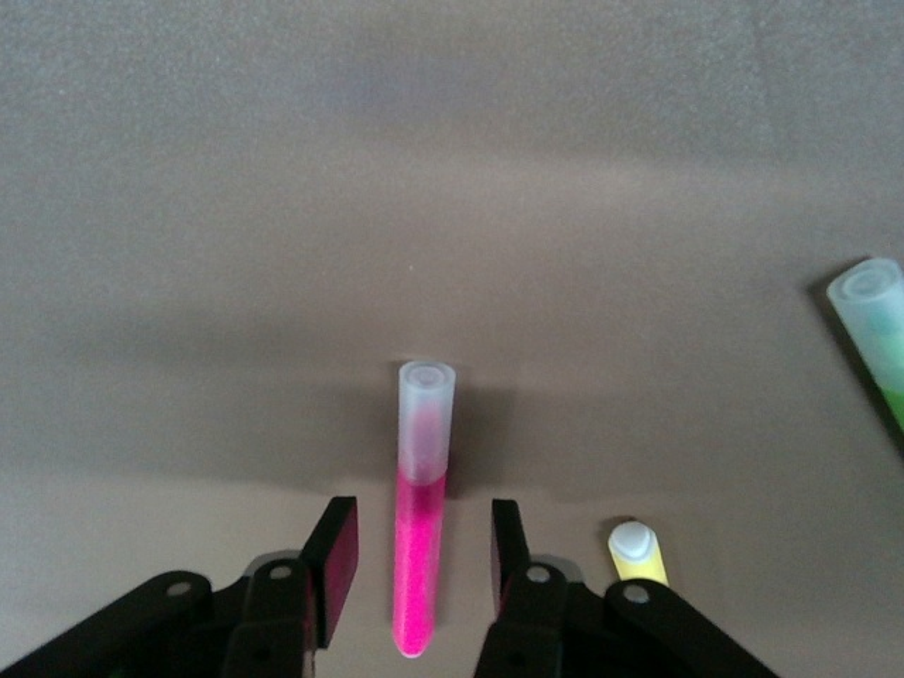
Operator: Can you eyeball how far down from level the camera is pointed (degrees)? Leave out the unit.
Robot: 59
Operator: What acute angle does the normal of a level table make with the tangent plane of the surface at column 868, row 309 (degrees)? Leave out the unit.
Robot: 68
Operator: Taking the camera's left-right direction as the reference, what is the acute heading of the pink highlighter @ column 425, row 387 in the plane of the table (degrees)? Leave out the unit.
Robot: 86
